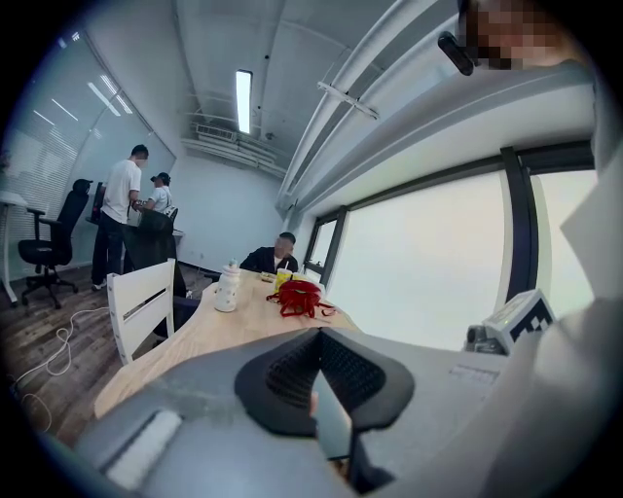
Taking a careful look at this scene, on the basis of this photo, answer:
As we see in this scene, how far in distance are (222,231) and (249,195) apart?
103.2 cm

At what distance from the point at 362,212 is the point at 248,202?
8.774 ft

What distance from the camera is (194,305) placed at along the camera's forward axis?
520 mm

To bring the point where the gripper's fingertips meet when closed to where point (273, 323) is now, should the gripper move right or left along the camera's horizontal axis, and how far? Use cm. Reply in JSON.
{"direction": "left", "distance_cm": 16.9}

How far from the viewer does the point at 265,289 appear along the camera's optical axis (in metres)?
0.898

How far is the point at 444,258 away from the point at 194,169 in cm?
449.2

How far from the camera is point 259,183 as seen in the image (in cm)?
316.1

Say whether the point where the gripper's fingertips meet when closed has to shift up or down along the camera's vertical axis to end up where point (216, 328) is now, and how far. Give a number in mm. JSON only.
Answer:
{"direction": "down", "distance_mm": 172}

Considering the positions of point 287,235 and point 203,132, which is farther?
point 203,132

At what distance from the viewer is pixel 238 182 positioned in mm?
2988

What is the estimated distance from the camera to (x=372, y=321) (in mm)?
1019

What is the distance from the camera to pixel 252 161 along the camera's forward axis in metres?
2.786

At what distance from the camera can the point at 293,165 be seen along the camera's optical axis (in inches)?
60.93

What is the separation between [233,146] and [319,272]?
10.313ft

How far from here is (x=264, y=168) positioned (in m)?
2.934

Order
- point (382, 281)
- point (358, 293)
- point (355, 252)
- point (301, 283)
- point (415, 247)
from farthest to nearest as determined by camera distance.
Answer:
point (355, 252)
point (358, 293)
point (382, 281)
point (415, 247)
point (301, 283)

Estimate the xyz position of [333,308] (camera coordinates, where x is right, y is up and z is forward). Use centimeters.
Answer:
(10.2, -33.6, 83.0)

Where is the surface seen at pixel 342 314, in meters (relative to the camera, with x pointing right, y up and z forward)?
(0.153, -0.368, 0.815)

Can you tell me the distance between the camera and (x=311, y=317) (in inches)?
25.48

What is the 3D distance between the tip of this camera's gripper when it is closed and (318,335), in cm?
1.4

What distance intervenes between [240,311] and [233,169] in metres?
3.648

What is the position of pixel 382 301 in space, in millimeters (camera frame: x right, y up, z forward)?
(485, -361, 999)

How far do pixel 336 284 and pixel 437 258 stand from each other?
1106mm

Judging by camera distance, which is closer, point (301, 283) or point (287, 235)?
point (301, 283)

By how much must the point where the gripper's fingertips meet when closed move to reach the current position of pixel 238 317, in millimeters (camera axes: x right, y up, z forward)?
(-284, -181, 354)

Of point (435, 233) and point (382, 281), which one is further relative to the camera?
point (382, 281)

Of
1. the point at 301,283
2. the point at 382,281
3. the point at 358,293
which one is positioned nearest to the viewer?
the point at 301,283
